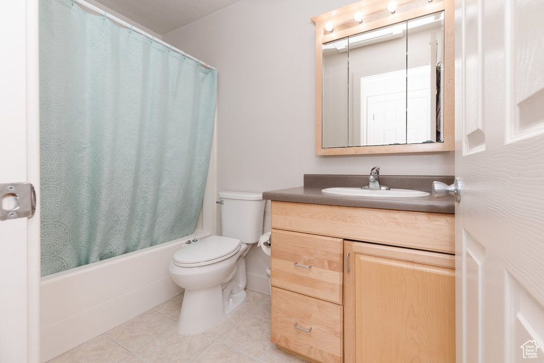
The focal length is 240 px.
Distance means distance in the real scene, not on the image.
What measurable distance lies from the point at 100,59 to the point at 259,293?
194 centimetres

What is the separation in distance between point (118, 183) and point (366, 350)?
1.65 m

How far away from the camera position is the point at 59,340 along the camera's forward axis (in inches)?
50.5

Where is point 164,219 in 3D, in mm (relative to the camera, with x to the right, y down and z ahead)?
(-831, 297, 1879)

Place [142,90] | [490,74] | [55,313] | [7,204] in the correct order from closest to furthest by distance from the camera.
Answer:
[490,74] < [7,204] < [55,313] < [142,90]

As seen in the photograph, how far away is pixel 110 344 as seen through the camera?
4.51ft

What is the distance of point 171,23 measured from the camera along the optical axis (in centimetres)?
228

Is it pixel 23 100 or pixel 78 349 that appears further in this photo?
pixel 78 349

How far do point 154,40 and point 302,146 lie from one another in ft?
4.20

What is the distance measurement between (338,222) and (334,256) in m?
0.16

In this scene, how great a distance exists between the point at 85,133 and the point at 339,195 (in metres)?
1.45

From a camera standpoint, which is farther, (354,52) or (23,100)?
(354,52)

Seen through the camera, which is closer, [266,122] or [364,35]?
[364,35]

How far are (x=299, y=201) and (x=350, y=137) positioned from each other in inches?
25.7

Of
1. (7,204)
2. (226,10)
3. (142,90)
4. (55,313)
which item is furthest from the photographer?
(226,10)

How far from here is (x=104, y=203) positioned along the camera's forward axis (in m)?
1.50

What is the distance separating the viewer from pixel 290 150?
1.79 metres

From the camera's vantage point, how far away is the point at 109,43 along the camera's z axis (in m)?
1.47

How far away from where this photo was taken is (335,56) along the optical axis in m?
1.57

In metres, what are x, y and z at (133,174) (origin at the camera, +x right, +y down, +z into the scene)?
(-0.94, -0.05, 1.63)

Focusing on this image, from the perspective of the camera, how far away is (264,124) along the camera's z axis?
189 cm

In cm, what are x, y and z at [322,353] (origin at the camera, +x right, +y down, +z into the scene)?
(23, 80, 113)

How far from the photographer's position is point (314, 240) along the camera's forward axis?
1132 mm
